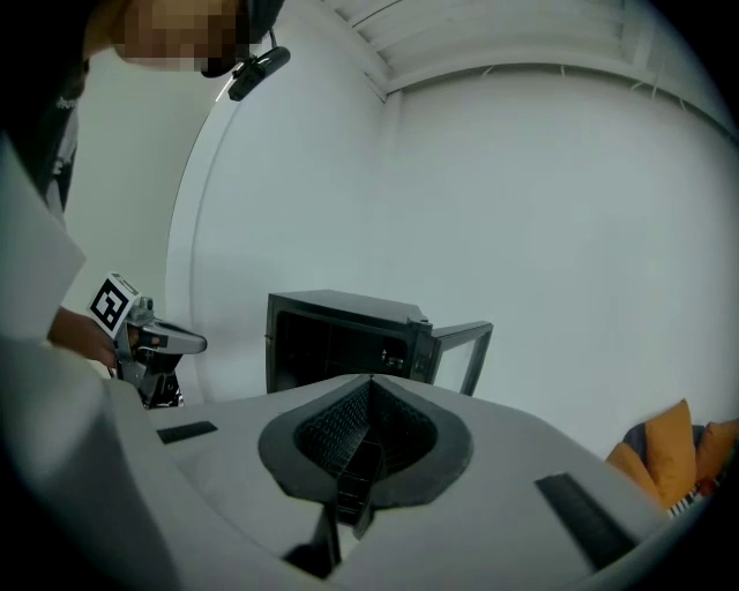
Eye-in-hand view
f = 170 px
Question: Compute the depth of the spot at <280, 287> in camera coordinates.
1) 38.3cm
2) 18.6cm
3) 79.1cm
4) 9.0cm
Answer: 3

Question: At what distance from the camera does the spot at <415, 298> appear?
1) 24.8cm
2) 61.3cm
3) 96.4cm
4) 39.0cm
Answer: 3

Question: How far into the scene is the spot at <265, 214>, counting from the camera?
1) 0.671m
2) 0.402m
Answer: 1

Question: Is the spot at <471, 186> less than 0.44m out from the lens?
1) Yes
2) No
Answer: 2

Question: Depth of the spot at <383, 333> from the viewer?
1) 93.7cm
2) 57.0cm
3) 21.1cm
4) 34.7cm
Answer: 4

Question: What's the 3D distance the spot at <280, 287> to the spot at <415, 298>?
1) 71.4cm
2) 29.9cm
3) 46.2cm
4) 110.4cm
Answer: 1

